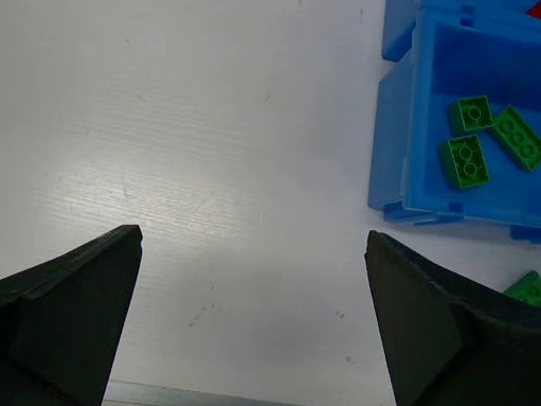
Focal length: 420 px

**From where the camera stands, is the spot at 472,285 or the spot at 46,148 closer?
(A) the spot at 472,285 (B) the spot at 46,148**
(A)

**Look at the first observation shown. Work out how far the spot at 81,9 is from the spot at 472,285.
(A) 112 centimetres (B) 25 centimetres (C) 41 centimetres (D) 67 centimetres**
(C)

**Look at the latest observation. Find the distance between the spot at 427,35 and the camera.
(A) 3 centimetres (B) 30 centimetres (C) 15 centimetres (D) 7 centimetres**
(B)

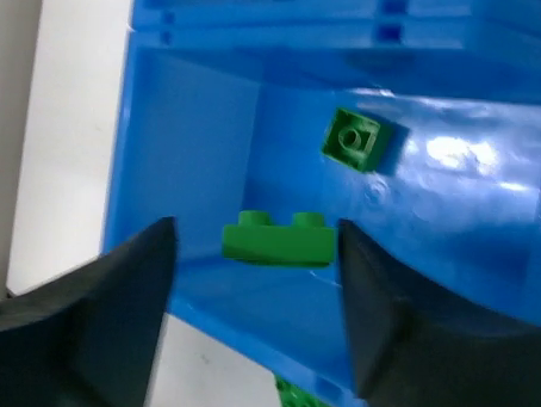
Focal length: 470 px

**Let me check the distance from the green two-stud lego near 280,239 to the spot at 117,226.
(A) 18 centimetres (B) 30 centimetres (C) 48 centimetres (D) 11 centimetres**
(A)

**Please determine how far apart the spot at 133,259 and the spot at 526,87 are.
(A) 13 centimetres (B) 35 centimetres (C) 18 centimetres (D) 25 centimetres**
(C)

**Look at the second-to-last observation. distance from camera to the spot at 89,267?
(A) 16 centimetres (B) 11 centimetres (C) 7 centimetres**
(B)

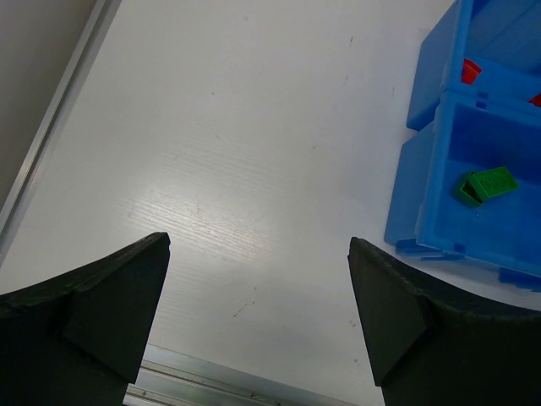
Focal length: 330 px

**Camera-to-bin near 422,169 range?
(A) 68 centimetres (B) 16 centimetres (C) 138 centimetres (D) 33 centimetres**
(D)

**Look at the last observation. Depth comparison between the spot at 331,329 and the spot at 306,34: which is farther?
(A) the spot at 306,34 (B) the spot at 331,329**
(A)

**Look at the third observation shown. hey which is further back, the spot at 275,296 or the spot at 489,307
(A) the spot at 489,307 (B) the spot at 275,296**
(B)

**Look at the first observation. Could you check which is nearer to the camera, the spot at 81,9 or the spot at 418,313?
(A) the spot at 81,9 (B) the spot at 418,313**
(B)

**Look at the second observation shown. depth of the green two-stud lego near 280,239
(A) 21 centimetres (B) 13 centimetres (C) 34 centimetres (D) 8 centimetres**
(B)

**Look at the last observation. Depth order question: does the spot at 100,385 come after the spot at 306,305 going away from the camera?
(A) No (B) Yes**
(A)

